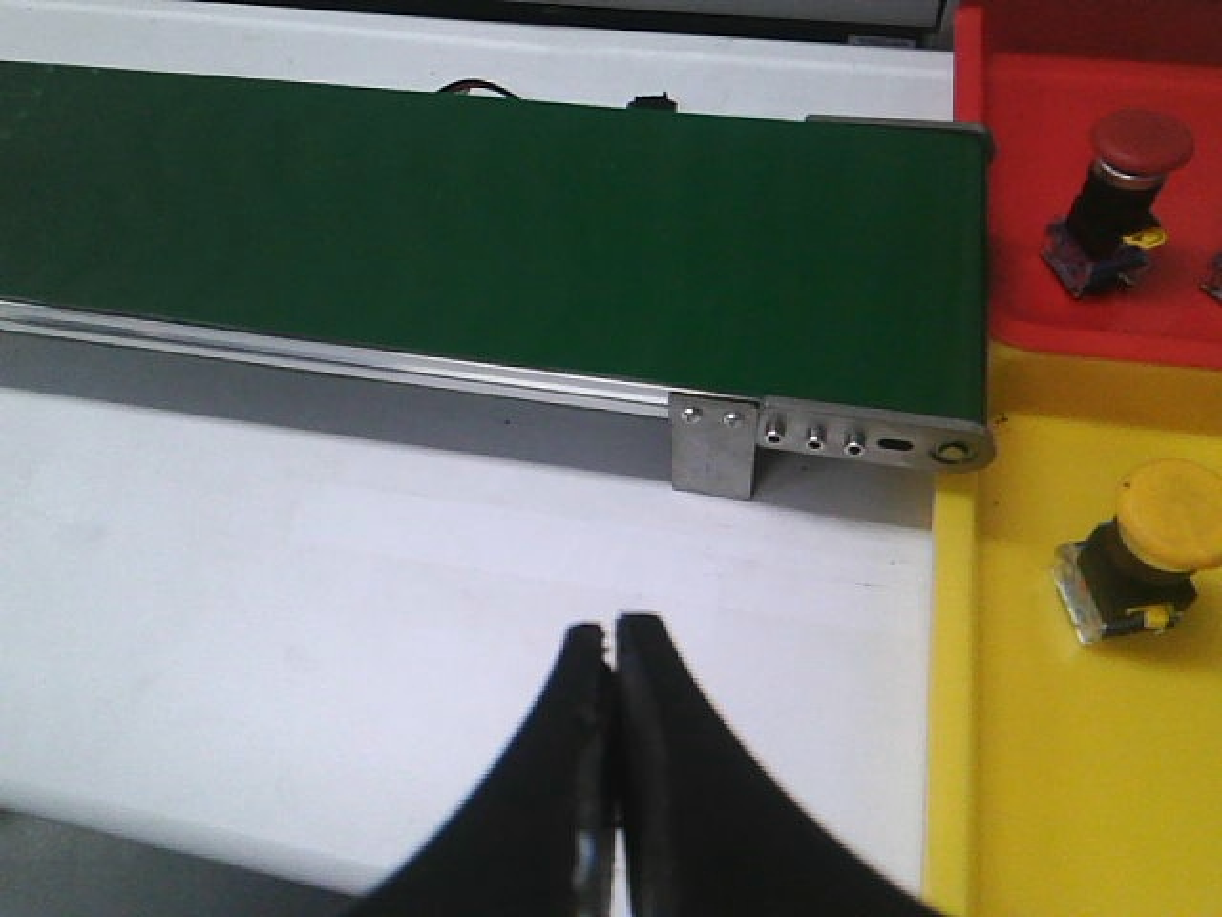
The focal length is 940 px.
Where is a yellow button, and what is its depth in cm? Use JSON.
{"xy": [1169, 501], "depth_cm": 29.3}
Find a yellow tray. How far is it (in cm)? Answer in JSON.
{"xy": [1075, 755], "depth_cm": 32.7}
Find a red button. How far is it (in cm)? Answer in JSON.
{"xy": [1138, 142], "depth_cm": 37.7}
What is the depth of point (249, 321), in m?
0.374
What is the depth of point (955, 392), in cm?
33.1
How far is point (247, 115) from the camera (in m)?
0.441
